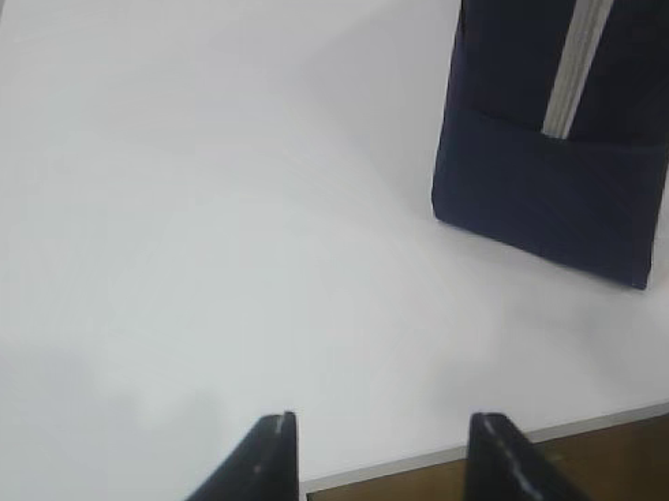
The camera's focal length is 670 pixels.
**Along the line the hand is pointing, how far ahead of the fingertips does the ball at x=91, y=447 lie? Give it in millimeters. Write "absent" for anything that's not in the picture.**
absent

**Find the bag. Give the pixel, then the depth in millimeters. Write "absent" for anything that's not in the picture.**
x=561, y=184, 373mm

